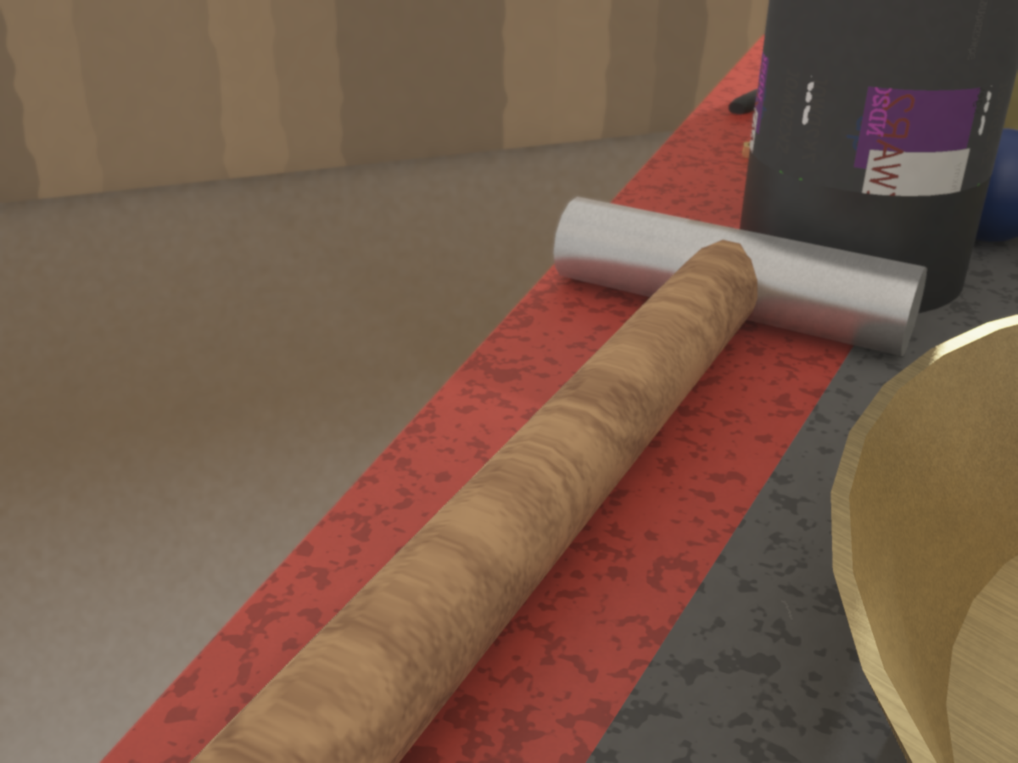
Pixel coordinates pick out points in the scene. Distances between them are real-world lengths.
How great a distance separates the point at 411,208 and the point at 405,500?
278.0 cm

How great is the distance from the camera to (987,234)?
1.267ft

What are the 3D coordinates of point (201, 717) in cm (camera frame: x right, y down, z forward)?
(-5.6, 6.2, 20.0)

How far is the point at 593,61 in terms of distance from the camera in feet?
11.150

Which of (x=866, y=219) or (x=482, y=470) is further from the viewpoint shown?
(x=866, y=219)

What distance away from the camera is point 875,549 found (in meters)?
0.189

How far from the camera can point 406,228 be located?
9.392ft

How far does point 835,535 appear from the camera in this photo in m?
0.176

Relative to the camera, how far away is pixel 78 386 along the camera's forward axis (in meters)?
2.143

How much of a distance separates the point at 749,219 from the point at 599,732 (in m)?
0.211

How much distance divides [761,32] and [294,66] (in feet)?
5.002

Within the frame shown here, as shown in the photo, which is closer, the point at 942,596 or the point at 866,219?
the point at 942,596

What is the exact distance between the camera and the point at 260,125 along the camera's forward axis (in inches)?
122.98

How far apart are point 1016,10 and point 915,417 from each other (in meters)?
0.153

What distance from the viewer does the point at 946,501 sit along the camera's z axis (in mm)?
222

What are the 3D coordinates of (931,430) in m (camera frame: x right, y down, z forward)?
(0.086, 0.010, 0.222)

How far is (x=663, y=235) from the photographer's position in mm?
337

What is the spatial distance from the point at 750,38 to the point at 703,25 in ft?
0.614

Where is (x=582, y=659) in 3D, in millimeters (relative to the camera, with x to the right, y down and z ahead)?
(14, 55, 214)

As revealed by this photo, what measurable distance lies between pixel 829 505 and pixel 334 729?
0.455 ft
